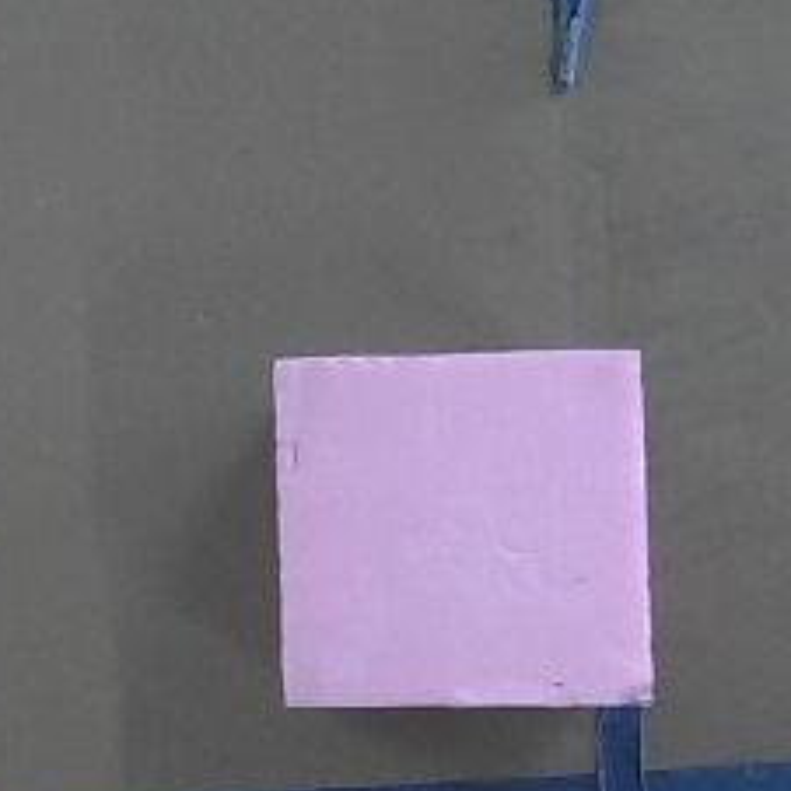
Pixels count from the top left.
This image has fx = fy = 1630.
### The pink block seen at (x=463, y=491) width? (Unit: millimeters)
61

### How far off is the pink block seen at (x=463, y=491) from whoever took this picture? (Unit: millimeters)
272

